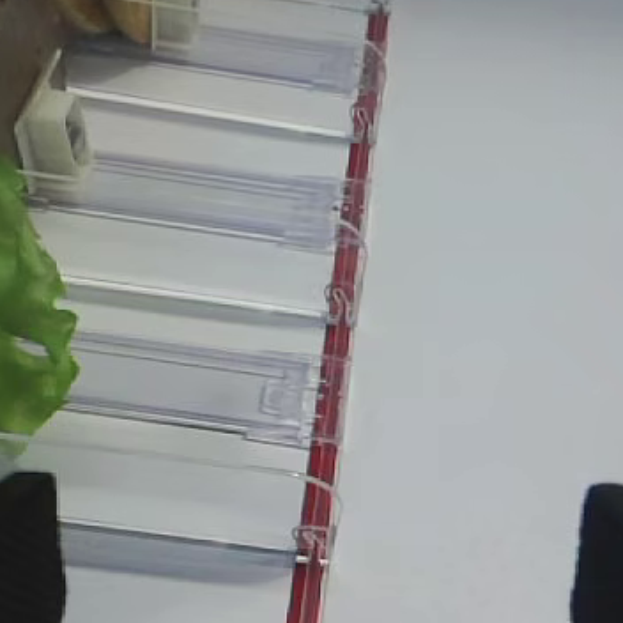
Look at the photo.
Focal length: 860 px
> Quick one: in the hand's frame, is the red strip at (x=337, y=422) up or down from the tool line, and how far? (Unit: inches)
Move the gripper 3.2 inches down.
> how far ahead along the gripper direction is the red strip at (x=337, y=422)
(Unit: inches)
About 7.6 inches along the axis.
